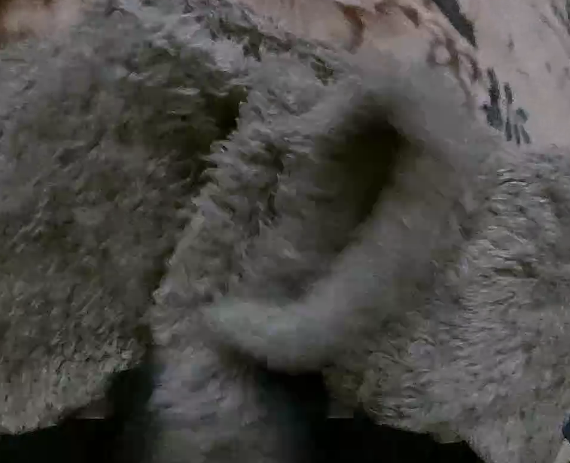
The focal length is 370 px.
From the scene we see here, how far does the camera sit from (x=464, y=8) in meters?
0.189

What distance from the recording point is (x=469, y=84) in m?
0.190

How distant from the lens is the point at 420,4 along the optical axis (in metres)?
0.172

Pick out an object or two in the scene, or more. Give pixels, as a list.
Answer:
- grey fleece pants (43, 220)

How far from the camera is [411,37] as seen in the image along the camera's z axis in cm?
17.1

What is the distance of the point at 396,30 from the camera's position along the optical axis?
0.548ft
